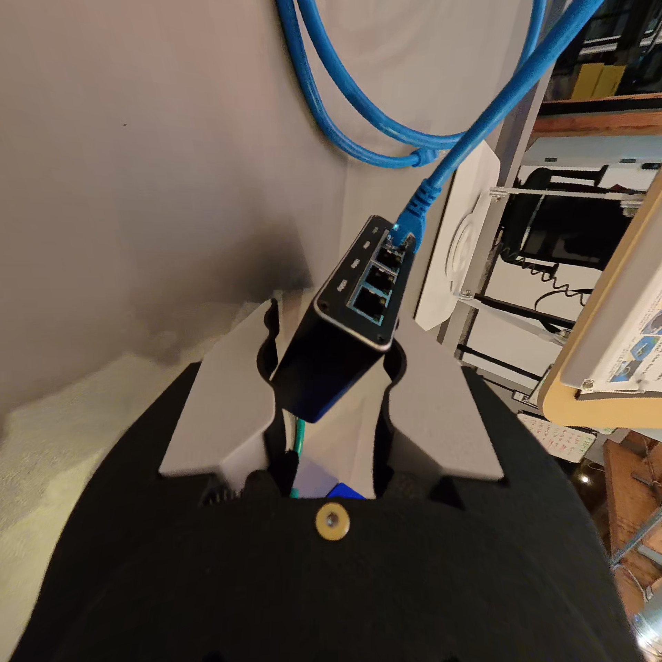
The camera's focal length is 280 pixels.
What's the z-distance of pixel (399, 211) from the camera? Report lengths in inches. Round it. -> ~9 in
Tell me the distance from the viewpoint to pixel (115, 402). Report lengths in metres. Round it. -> ~0.11 m
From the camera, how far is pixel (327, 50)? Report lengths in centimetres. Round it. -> ~11 cm
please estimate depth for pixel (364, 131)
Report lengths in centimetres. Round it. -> ~16 cm
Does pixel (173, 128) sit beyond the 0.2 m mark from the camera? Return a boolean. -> false
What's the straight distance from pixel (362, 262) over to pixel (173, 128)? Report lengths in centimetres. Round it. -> ~8 cm
